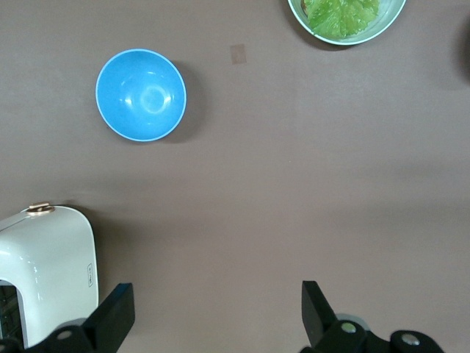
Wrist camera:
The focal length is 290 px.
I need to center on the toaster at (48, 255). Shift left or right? left
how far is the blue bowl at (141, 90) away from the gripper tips That's about 398 millimetres.
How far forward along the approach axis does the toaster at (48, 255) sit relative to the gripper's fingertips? 216 millimetres from the fingertips.
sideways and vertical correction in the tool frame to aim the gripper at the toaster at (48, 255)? Move the gripper 249 millimetres left and 61 millimetres down.
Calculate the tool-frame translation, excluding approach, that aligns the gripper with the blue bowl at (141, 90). Move 149 millimetres left and 183 millimetres up.
